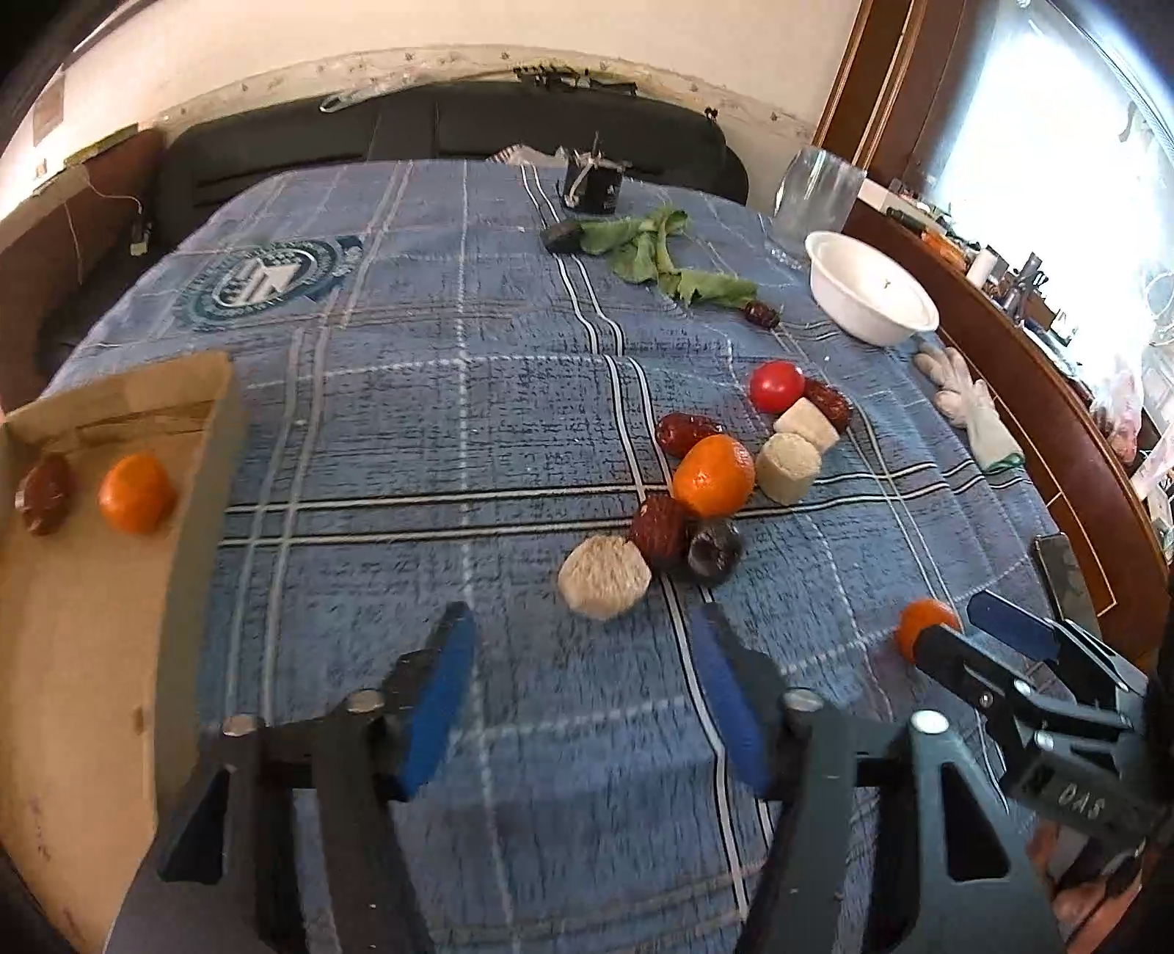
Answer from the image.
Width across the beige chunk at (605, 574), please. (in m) 0.029
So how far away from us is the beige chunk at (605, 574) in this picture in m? 0.144
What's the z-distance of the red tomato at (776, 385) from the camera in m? 0.224
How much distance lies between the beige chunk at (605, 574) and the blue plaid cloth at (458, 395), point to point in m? 0.106
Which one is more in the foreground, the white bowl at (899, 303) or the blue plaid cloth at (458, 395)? blue plaid cloth
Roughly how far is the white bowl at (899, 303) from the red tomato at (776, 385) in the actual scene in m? 0.287
